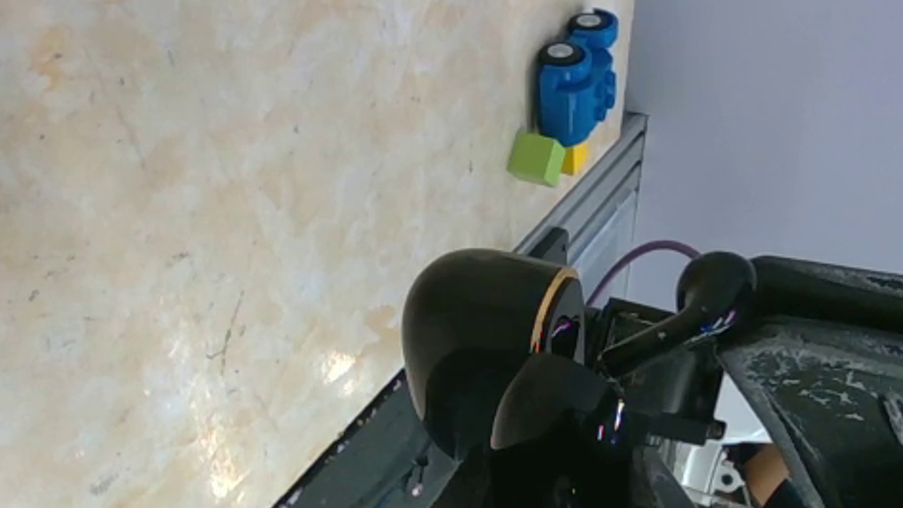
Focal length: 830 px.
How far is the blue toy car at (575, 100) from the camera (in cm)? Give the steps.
Physical size ≈ 8.6 cm
Opposite edges: (574, 146), (578, 16)
Apparent size = √((578 - 574)² + (146 - 16)²) = 130 px
Distance = focal length × physical size / apparent size = 830 × 8.6 / 130 = 54.9 cm
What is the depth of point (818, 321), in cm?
15.2
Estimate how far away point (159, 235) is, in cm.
26.1
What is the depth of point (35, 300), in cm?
22.5
